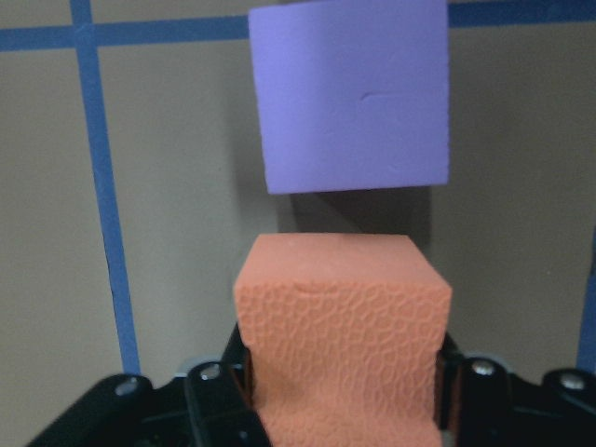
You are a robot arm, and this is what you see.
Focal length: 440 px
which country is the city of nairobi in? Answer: nairobi is in kenya.
Depth to the orange block at column 344, row 326, please. Measure in cm. Answer in a sentence. Answer: Along the camera's viewing axis, the orange block at column 344, row 326 is 12.4 centimetres out.
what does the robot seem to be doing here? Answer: it seems to be handling blocks, with one held between the gripper's fingers near another one.
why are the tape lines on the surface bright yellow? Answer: the tape lines are actually blue, not yellow.
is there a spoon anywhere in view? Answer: no, there isn't
Could you check if the purple block at column 353, row 94 is closer to the camera than 10 centimetres? Answer: no
